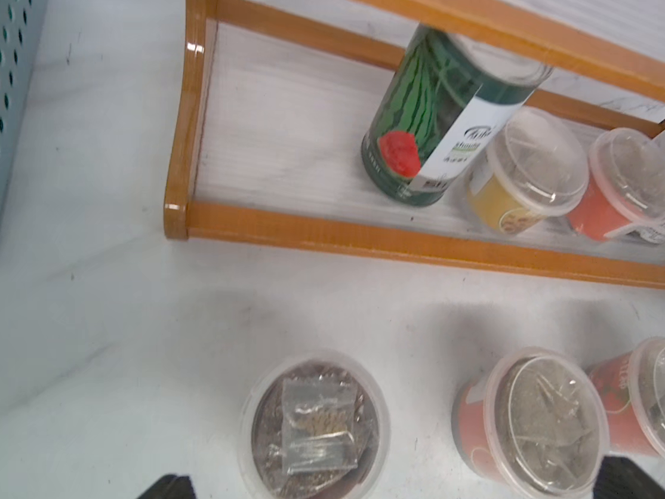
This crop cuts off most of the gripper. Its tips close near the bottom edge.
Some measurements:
<question>am I lined up on the dark cup at (314, 434) to within 0.04 m</question>
<answer>nope</answer>
<question>What is the depth gap between the gripper fingertips and the dark cup at (314, 434), along the approach direction only? [metres]</question>
<answer>roughly 0.065 m</answer>
